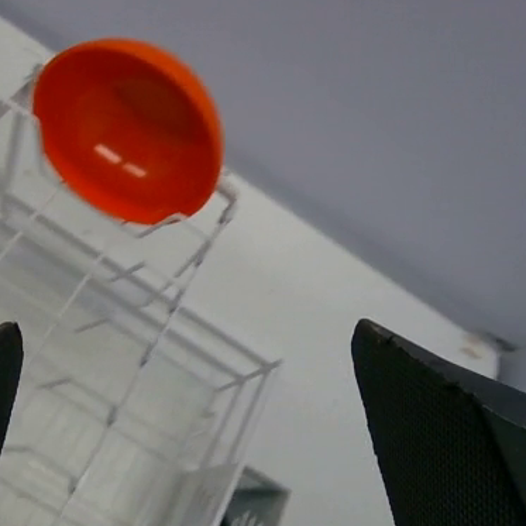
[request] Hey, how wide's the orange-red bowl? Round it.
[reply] 0.10 m
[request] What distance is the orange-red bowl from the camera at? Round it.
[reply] 0.32 m
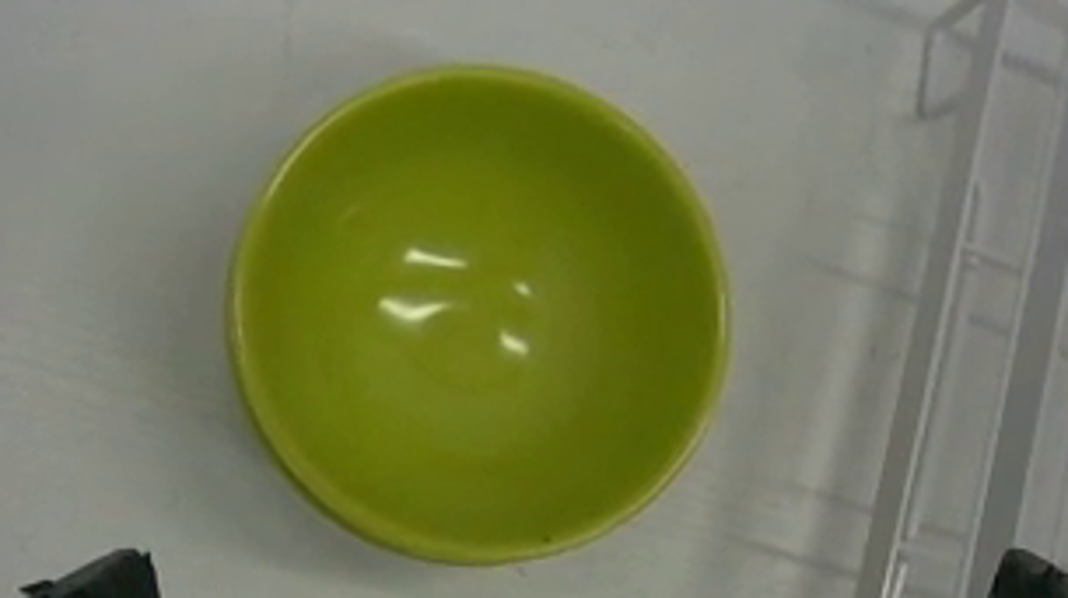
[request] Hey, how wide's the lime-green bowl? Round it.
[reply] 0.11 m
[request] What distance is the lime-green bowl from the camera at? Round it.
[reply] 0.34 m
